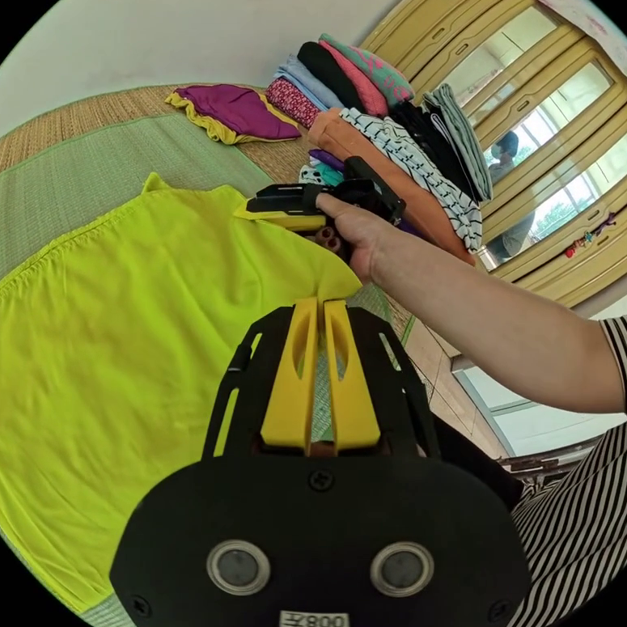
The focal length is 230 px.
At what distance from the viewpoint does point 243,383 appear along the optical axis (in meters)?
0.078

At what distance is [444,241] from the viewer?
16.48 inches

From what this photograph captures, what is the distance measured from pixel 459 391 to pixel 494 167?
5.647 feet

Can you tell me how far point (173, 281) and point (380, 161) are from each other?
17.64 inches

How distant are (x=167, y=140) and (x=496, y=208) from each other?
1.620 metres

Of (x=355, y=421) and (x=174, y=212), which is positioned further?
(x=174, y=212)

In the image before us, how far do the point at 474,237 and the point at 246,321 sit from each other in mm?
461

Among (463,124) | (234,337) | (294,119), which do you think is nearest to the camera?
(234,337)

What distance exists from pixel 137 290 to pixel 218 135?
0.474 m

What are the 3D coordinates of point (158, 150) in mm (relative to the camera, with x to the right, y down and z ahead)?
(-350, -360, 358)

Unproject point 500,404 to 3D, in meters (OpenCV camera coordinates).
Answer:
(1.720, 0.859, 1.577)

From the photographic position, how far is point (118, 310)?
22.3cm

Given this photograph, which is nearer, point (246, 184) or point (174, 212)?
point (174, 212)

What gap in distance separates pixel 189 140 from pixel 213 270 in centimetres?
40.8

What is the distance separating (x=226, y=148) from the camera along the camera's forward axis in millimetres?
469

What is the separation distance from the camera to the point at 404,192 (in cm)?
41.1

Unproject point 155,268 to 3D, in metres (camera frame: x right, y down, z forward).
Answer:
(-0.218, -0.061, 0.268)

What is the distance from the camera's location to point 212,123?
0.443 metres

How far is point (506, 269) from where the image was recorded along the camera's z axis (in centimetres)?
117.2

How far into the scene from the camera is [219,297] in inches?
11.80

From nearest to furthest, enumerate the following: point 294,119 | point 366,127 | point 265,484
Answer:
1. point 265,484
2. point 366,127
3. point 294,119

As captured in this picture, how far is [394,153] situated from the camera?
1.280 ft

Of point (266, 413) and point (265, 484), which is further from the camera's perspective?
point (266, 413)
